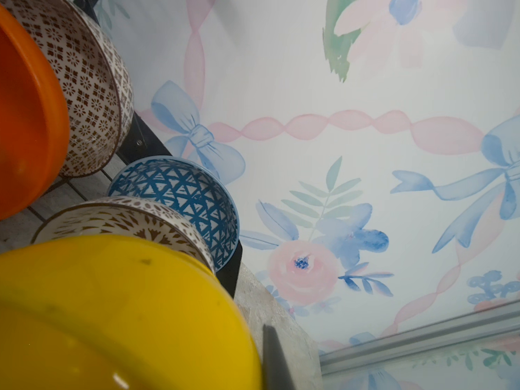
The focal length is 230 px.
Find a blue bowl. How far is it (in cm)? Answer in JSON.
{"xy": [167, 179], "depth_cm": 20.8}
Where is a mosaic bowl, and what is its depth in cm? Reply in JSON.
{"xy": [125, 215], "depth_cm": 12.6}
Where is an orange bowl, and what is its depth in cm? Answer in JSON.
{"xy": [0, 104], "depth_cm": 12.6}
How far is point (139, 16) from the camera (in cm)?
25.3
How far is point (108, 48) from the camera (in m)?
0.15
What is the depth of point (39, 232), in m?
0.13
